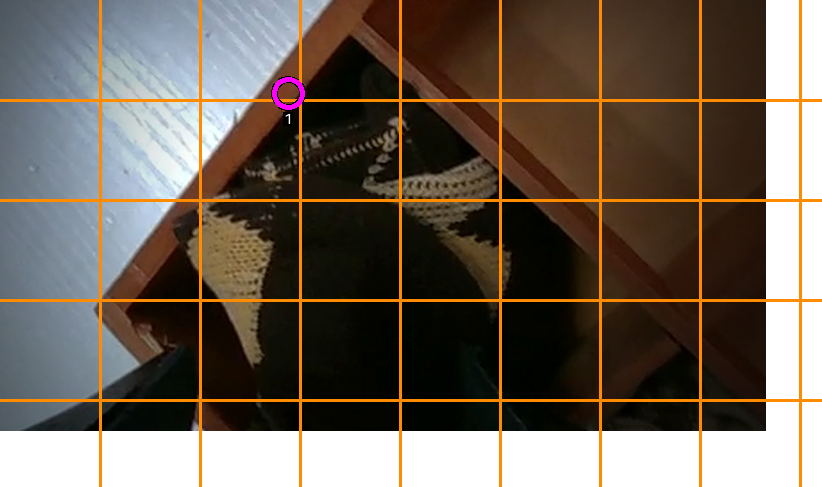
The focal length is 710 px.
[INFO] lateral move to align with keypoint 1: 0.006 m left
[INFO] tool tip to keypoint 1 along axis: 0.034 m
